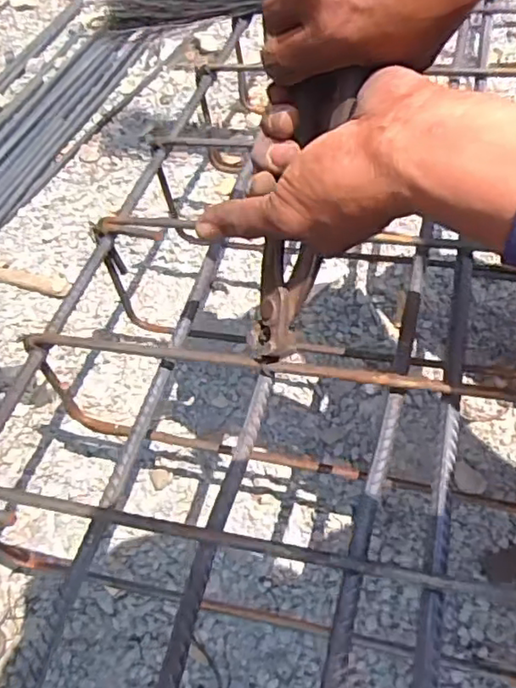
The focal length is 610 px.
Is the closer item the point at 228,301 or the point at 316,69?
the point at 316,69

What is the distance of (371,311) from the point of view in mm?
620

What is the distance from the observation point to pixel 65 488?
512 millimetres

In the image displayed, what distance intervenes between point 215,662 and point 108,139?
0.682 meters

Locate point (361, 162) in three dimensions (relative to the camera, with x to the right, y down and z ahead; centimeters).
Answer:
(4.7, -8.2, 27.5)

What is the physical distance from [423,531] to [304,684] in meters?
0.147

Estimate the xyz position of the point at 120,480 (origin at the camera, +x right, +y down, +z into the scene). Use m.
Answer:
(-0.077, 0.077, 0.341)

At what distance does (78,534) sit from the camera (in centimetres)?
48.5

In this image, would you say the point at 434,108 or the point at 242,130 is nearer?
the point at 434,108

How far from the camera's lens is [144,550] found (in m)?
0.476

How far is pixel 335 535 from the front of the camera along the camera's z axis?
0.478m

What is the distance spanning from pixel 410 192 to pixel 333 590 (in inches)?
12.13

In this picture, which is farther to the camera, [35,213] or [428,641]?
[35,213]

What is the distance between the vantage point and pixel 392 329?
605 mm

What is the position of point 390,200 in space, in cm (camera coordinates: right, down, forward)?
(6.1, -6.6, 28.0)

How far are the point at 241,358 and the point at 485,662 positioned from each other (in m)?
0.275

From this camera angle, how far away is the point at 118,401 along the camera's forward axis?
22.44 inches

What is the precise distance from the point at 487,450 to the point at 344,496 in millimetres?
133

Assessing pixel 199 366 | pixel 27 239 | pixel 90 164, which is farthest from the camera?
pixel 90 164

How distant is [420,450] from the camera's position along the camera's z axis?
0.535 meters

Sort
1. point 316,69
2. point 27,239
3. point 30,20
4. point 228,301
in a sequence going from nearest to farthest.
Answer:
point 316,69 < point 228,301 < point 27,239 < point 30,20

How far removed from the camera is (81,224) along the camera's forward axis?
0.734 metres

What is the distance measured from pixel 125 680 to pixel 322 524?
181 mm
